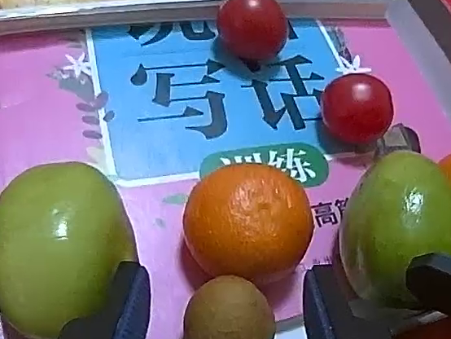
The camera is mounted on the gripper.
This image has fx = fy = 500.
Input: The orange near column 247, row 221 remains still. In the picture, must the red fruit near column 251, row 22 travel down or up to get to it? Return JSON.
Output: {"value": "down"}
Input: Does the red fruit near column 251, row 22 come in narrower than 10 mm? Return JSON.
Output: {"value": false}
